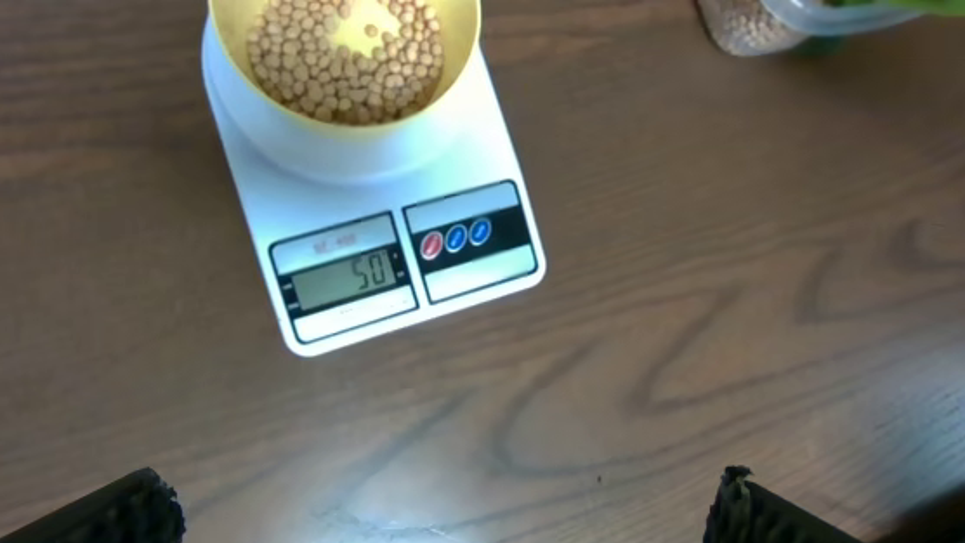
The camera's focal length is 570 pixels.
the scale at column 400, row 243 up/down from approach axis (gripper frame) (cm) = down by 2.9
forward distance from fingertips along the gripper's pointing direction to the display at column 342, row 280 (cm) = 20.6
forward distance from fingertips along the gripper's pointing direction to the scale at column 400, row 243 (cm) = 22.2
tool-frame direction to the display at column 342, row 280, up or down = down
